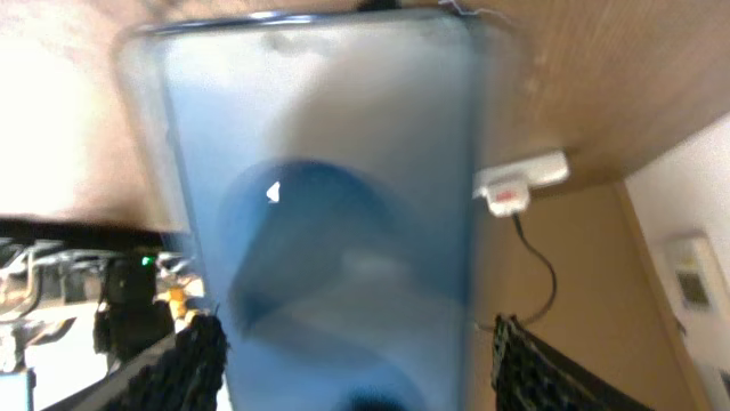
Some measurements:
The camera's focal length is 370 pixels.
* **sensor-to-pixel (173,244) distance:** 22 inches
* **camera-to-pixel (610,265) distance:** 32 inches
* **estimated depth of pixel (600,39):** 9 inches
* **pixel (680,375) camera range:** 29 inches
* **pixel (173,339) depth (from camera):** 3 inches
